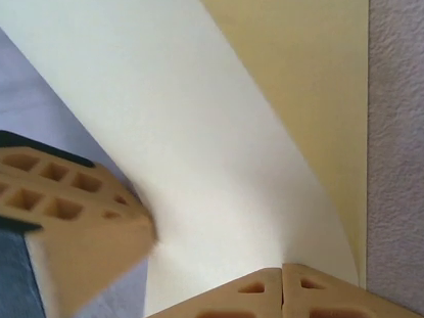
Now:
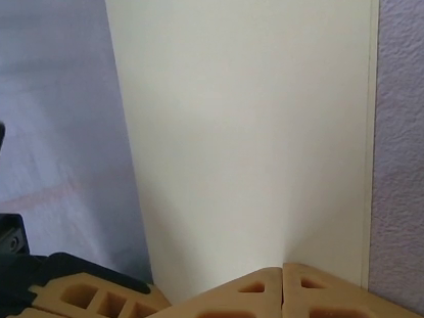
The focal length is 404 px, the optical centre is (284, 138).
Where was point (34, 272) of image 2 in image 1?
moved
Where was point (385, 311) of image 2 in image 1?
on the gripper
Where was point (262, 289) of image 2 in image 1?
on the gripper
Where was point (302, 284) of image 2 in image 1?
on the gripper
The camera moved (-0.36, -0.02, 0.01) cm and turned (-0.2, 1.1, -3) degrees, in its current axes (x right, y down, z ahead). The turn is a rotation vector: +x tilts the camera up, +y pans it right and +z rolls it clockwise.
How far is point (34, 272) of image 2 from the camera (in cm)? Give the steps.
Match in image 1: it moved, so can't triangulate
Estimated depth ≈ 13.8 cm
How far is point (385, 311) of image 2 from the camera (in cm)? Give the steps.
Match in image 1: it moves with the camera, so can't triangulate
Estimated depth ≈ 6.8 cm
